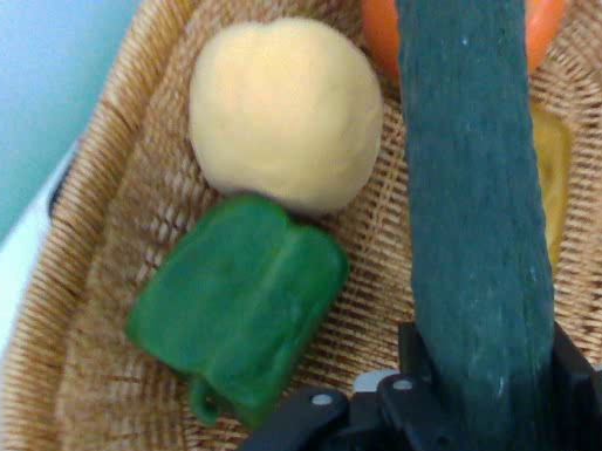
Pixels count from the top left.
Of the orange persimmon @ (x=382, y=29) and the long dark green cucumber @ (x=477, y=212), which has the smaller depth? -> The closer one is the long dark green cucumber.
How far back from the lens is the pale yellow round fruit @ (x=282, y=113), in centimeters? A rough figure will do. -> About 26 cm from the camera.
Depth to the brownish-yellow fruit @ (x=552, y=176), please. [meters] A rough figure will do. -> I'd estimate 0.27 m.
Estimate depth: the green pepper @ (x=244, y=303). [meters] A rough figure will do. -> I'd say 0.26 m.
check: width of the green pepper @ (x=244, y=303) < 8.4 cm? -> Yes
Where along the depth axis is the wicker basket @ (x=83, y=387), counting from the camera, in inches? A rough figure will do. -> It's 11 in away.
